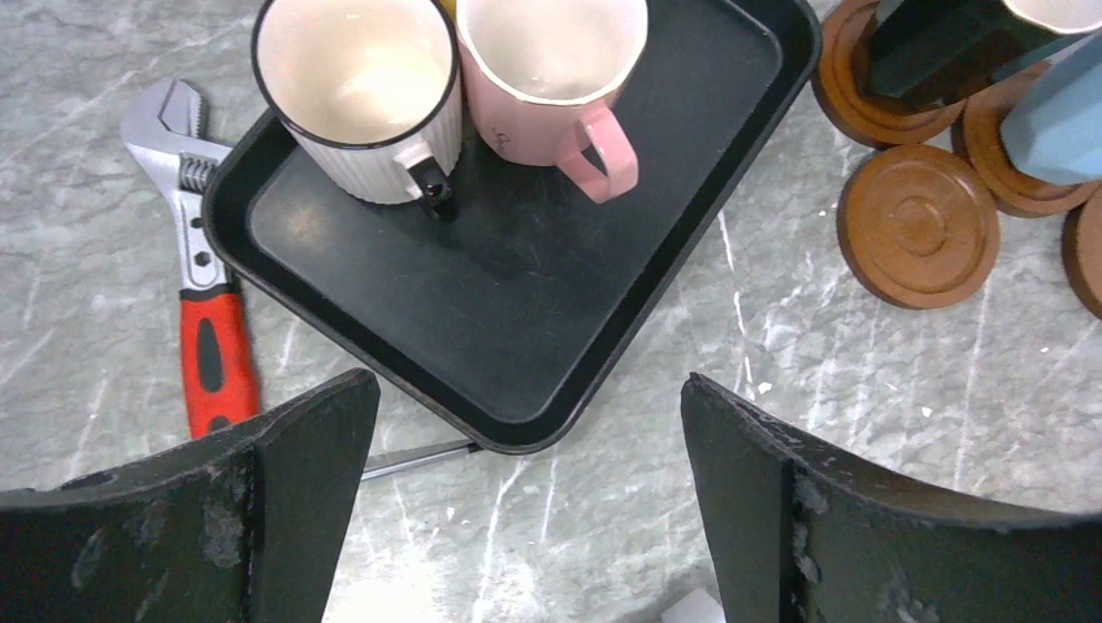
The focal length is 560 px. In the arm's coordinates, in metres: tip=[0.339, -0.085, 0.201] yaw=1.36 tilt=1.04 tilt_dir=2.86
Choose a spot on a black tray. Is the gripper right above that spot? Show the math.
Black tray: at (491, 305)
Where the gripper would land: (500, 391)
Offset right in the image ≈ -0.007 m
Offset up in the image ≈ 0.051 m
Image right, in the arm's axes = (cos(yaw), sin(yaw)) = (cos(1.36), sin(1.36)) = (0.209, 0.978)
Image up, in the arm's axes = (-sin(yaw), cos(yaw)) = (-0.978, 0.209)
Move = offset right · image right + offset up · image up = -0.007 · (0.209, 0.978) + 0.051 · (-0.978, 0.209) = (-0.051, 0.004) m
Target = tip + move = (0.339, -0.085) + (-0.051, 0.004) = (0.288, -0.081) m
Length of the move = √((-0.051)² + 0.004²) = 0.051 m
Lined up (within 0.02 m)? 0.051 ≥ 0.02, so no
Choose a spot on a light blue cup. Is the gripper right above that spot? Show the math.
Light blue cup: at (1050, 130)
Where the gripper would land: (500, 391)
Offset right in the image ≈ 0.324 m
Offset up in the image ≈ 0.161 m
Image right, in the arm's axes = (cos(yaw), sin(yaw)) = (cos(1.36), sin(1.36)) = (0.209, 0.978)
Image up, in the arm's axes = (-sin(yaw), cos(yaw)) = (-0.978, 0.209)
Move = offset right · image right + offset up · image up = 0.324 · (0.209, 0.978) + 0.161 · (-0.978, 0.209) = (-0.090, 0.351) m
Target = tip + move = (0.339, -0.085) + (-0.090, 0.351) = (0.249, 0.266) m
Length of the move = √((-0.090)² + 0.351²) = 0.362 m
Lined up (within 0.02 m)? 0.362 ≥ 0.02, so no
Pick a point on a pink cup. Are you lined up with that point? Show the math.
Pink cup: at (549, 51)
Where the gripper would land: (500, 391)
Offset right in the image ≈ 0.015 m
Offset up in the image ≈ 0.164 m
Image right, in the arm's axes = (cos(yaw), sin(yaw)) = (cos(1.36), sin(1.36)) = (0.209, 0.978)
Image up, in the arm's axes = (-sin(yaw), cos(yaw)) = (-0.978, 0.209)
Move = offset right · image right + offset up · image up = 0.015 · (0.209, 0.978) + 0.164 · (-0.978, 0.209) = (-0.157, 0.049) m
Target = tip + move = (0.339, -0.085) + (-0.157, 0.049) = (0.182, -0.036) m
Length of the move = √((-0.157)² + 0.049²) = 0.164 m
Lined up (within 0.02 m)? 0.164 ≥ 0.02, so no
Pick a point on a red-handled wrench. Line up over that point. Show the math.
Red-handled wrench: at (173, 155)
Where the gripper would land: (500, 391)
Offset right in the image ≈ -0.188 m
Offset up in the image ≈ 0.128 m
Image right, in the arm's axes = (cos(yaw), sin(yaw)) = (cos(1.36), sin(1.36)) = (0.209, 0.978)
Image up, in the arm's axes = (-sin(yaw), cos(yaw)) = (-0.978, 0.209)
Move = offset right · image right + offset up · image up = -0.188 · (0.209, 0.978) + 0.128 · (-0.978, 0.209) = (-0.164, -0.157) m
Target = tip + move = (0.339, -0.085) + (-0.164, -0.157) = (0.175, -0.242) m
Length of the move = √((-0.164)² + (-0.157)²) = 0.227 m
Lined up already (within 0.02 m)? 0.227 ≥ 0.02, so no
